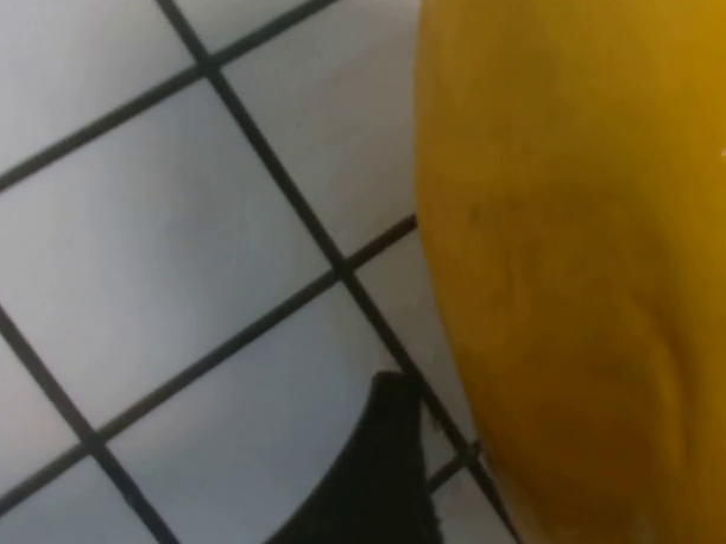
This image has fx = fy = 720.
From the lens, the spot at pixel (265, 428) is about 12.9 centimetres away.
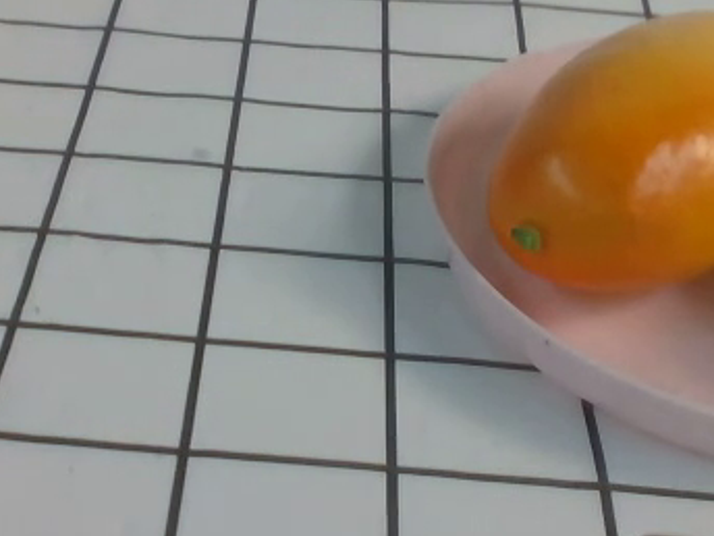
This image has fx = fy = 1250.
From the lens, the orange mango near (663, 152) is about 30.4 centimetres away.
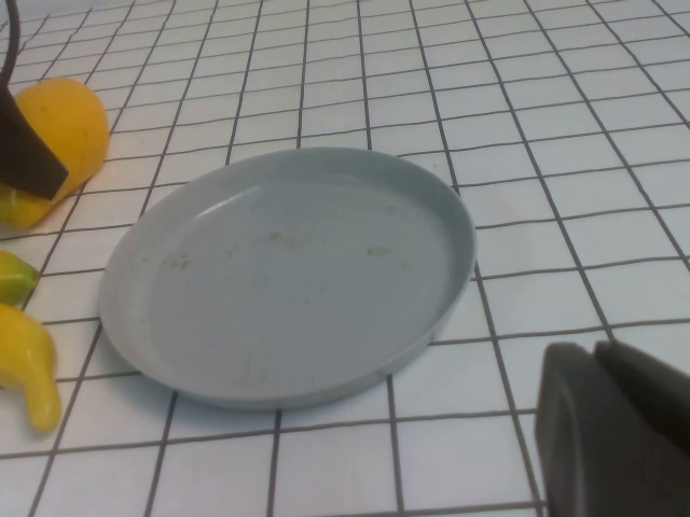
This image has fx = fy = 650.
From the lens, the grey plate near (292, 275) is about 36.4 centimetres away.
